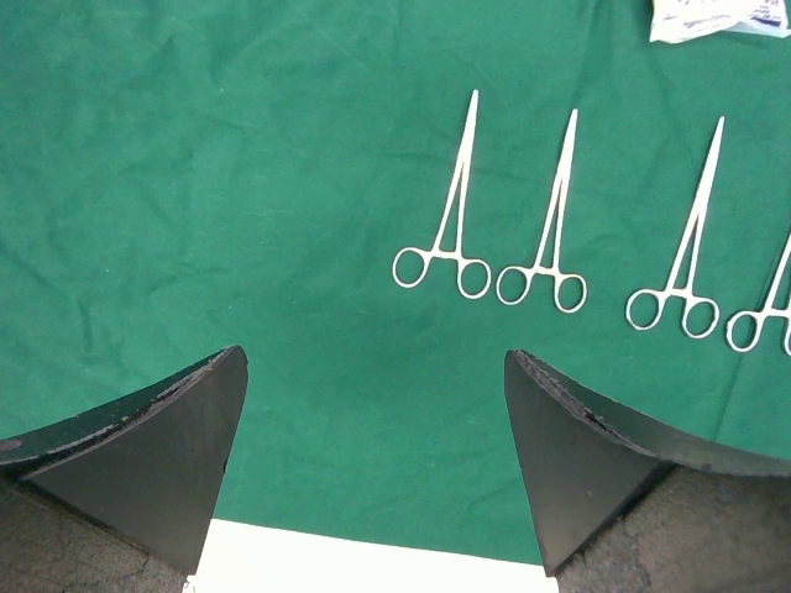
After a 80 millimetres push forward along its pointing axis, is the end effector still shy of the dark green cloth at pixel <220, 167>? yes
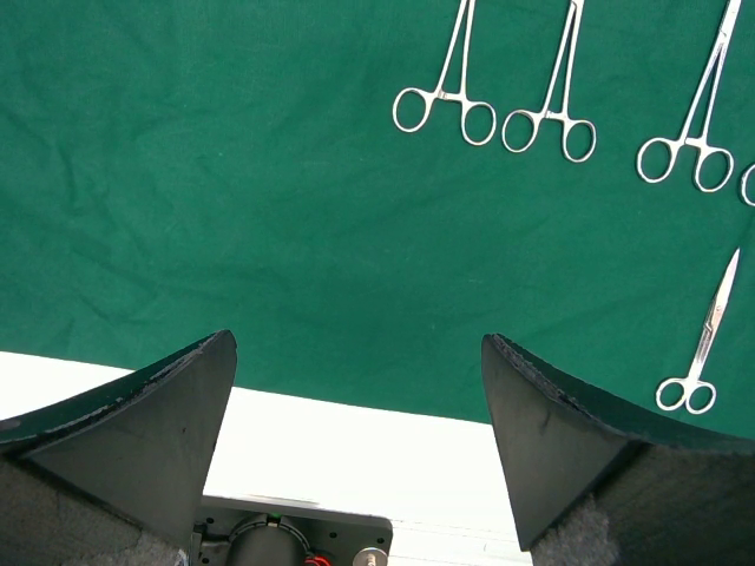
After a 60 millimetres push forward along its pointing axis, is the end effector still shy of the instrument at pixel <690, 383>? yes
